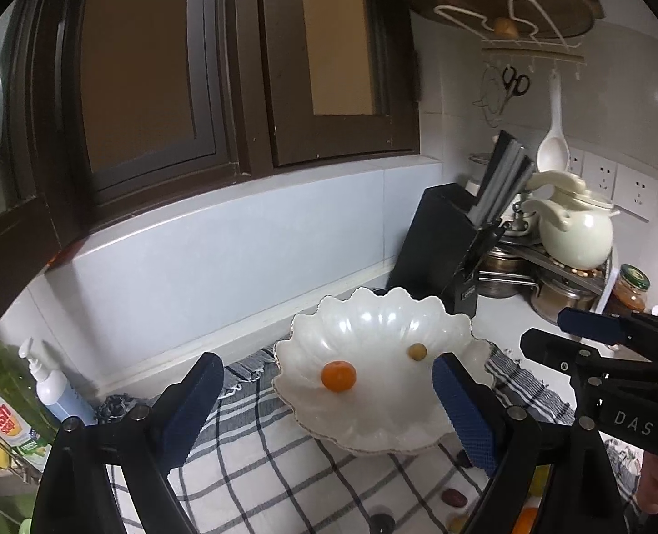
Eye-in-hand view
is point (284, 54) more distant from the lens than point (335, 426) Yep.
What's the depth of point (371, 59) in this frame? 45.7 centimetres.
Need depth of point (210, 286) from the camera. 37.2 centimetres.
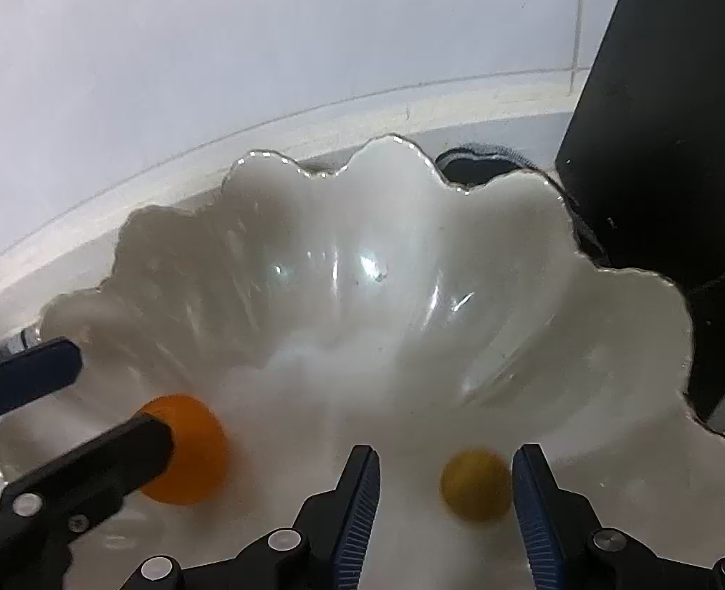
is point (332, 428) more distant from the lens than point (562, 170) Nope.
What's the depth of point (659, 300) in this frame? 11.0 centimetres.
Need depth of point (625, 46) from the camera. 11.8 centimetres.
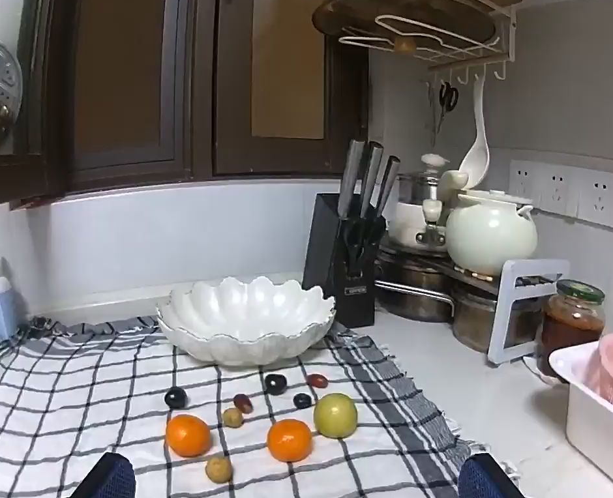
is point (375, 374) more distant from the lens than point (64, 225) Nope.
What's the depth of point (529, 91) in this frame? 66.2 centimetres.
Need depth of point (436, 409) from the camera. 43.5 centimetres.
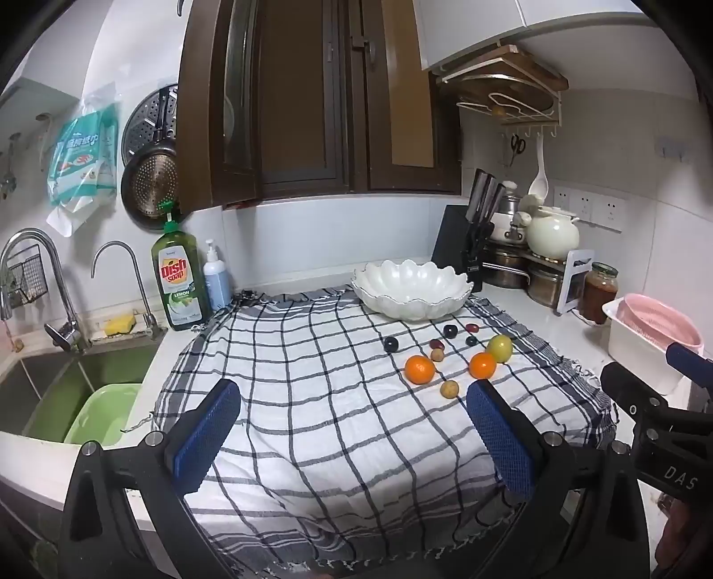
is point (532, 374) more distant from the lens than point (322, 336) Nope.
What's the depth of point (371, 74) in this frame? 61.3 centimetres.
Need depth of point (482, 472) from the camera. 28.4 centimetres.
